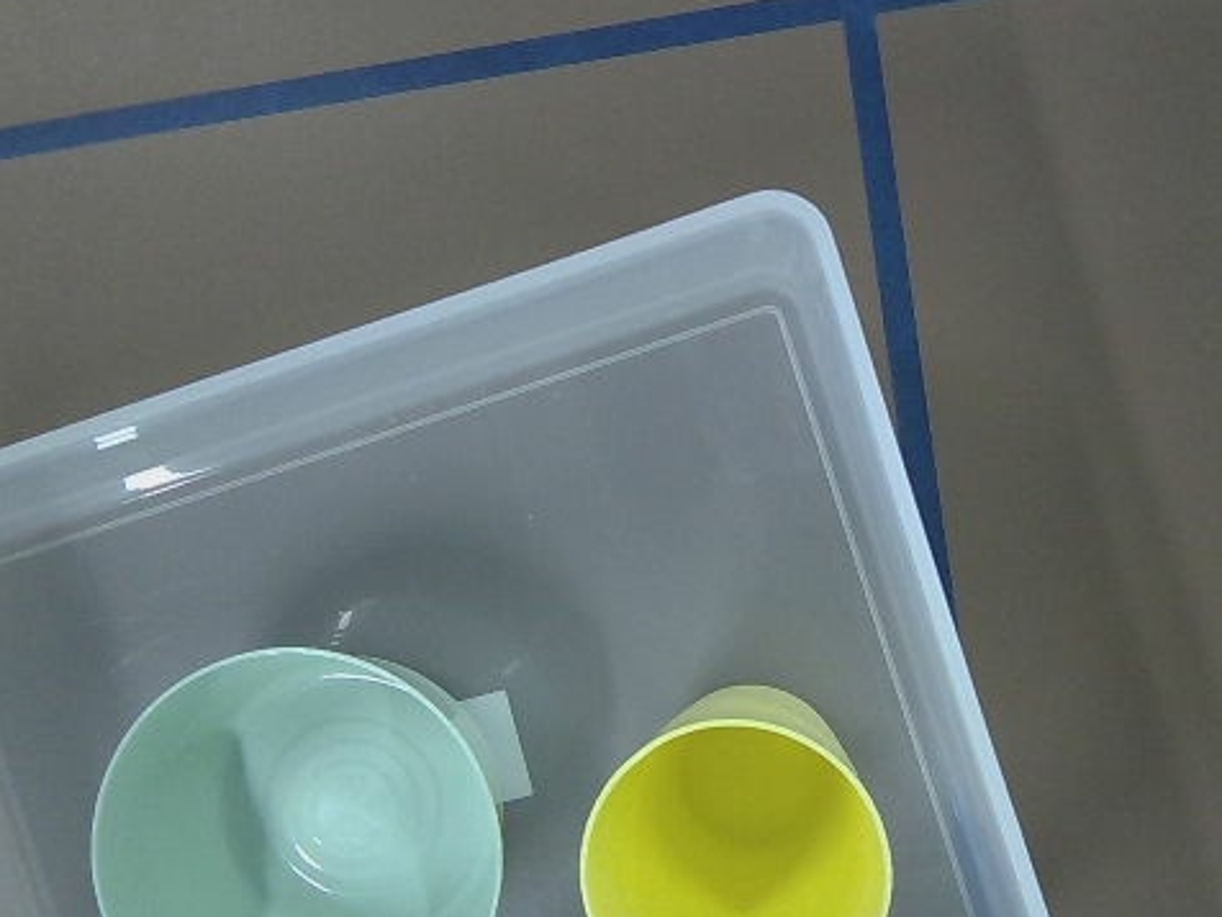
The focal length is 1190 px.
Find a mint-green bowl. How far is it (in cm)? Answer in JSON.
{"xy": [301, 872], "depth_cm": 37.8}
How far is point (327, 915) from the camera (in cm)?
37.5
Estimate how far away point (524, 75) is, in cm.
37.3
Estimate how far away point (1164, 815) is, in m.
0.37
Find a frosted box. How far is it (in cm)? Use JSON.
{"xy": [686, 422], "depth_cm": 37.3}
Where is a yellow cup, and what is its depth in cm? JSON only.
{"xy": [735, 884], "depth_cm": 34.7}
